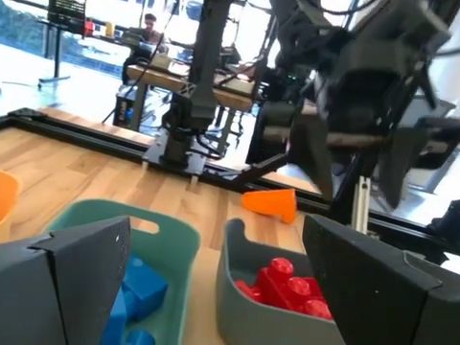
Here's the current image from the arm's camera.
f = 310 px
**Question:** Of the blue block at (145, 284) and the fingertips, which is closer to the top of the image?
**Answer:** the fingertips

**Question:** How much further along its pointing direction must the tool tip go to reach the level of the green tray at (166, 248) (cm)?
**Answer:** about 20.7 cm

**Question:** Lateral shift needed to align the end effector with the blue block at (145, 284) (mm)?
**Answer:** left 57 mm

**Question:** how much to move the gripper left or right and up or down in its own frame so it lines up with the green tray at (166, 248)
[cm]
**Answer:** left 3.8 cm, down 14.4 cm

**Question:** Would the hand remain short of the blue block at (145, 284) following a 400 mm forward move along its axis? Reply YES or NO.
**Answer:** NO

